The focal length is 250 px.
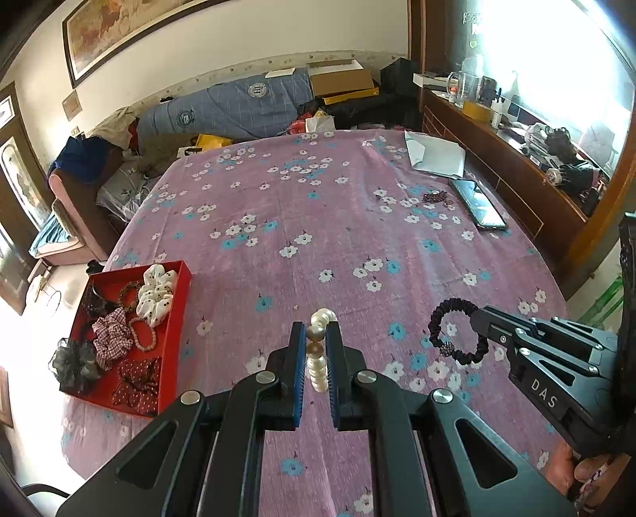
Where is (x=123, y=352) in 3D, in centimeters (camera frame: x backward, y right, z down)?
(-25.1, -27.4, 12.3)

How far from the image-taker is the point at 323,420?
220 millimetres

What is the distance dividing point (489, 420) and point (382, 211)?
367 millimetres

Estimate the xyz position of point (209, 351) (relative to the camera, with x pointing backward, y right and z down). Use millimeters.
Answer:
(-275, -135, 108)

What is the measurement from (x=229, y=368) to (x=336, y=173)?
1.404ft

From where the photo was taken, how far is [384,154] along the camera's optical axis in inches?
21.49

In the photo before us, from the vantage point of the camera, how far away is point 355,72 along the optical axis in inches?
38.56

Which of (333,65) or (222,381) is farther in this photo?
(333,65)

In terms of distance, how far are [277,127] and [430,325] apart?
5.154 ft

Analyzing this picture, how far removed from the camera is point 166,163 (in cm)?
135.9

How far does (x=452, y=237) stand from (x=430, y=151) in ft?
1.011

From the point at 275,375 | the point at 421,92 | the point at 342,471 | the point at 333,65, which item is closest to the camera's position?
the point at 275,375

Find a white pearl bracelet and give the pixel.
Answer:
(318, 350)

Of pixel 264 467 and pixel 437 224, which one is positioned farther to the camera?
pixel 437 224

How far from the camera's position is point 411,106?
112.0 cm

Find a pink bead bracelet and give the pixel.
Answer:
(144, 337)

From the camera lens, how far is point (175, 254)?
0.389 meters

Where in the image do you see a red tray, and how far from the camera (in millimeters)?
(175, 318), 285 millimeters

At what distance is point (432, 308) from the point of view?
0.292 m

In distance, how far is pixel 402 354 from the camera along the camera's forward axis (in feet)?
0.855
